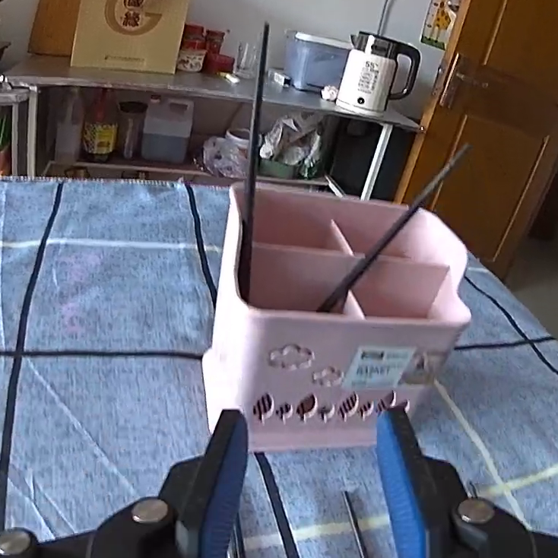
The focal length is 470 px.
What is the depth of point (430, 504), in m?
0.08
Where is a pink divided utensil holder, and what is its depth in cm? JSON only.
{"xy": [309, 381], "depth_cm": 27.1}
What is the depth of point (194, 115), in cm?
147.2
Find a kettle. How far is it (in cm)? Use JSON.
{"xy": [369, 75], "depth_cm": 119.6}
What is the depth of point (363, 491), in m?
0.28
